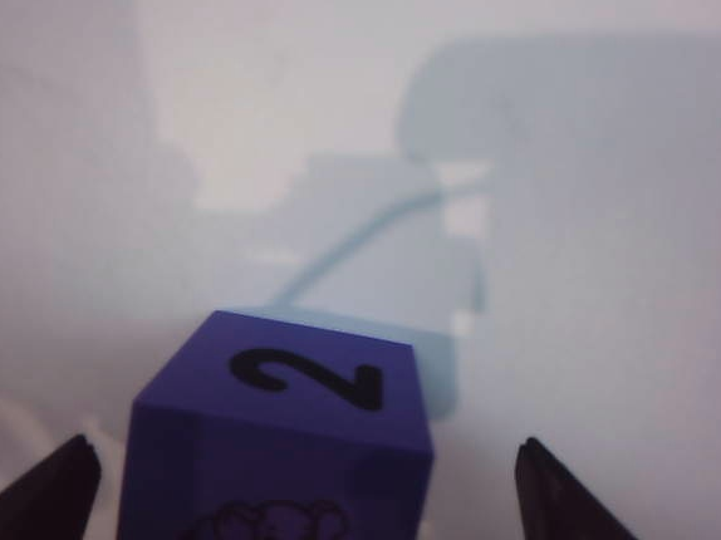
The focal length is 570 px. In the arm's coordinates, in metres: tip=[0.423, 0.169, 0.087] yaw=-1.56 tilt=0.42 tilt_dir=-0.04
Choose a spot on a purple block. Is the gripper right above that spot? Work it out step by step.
Purple block: pixel (280, 440)
Going straight down, the gripper lands at: (308, 459)
Error right in the picture ~ -0.005 m
Error up in the picture ~ 0.003 m
Picture right, in the arm's axes = (cos(yaw), sin(yaw)) = (cos(-1.56), sin(-1.56)) = (0.011, -1.000)
Picture up, in the arm's axes = (-sin(yaw), cos(yaw)) = (1.000, 0.011)
Move = error right * picture right + error up * picture up = -0.005 * (0.011, -1.000) + 0.003 * (1.000, 0.011) = (0.003, 0.005) m
Target = tip + move = (0.423, 0.169) + (0.003, 0.005) = (0.426, 0.174) m
Distance to move = sqrt(0.003**2 + 0.005**2) = 0.006 m
Lined up (within 0.02 m)? 0.006 < 0.02, so yes
